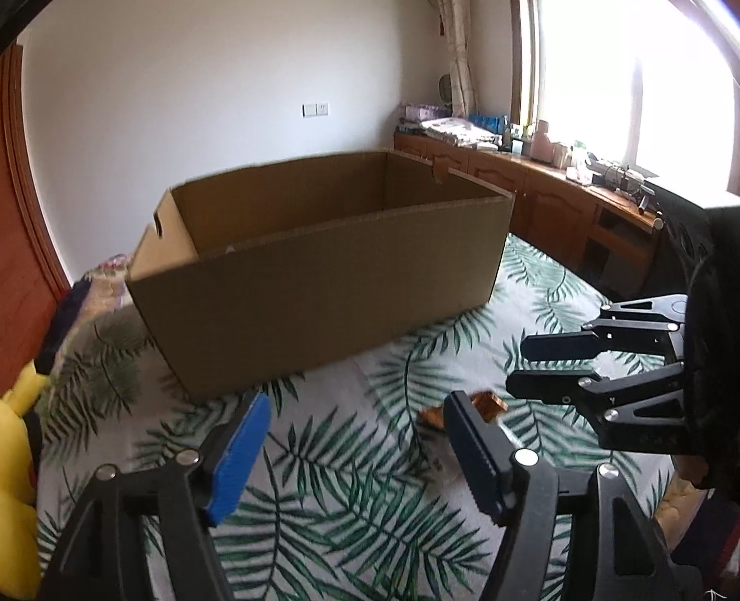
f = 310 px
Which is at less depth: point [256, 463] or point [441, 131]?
point [256, 463]
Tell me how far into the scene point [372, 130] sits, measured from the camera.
2.00m
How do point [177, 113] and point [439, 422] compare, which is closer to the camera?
point [439, 422]
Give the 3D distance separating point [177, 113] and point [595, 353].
2.07m
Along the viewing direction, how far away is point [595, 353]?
0.15m
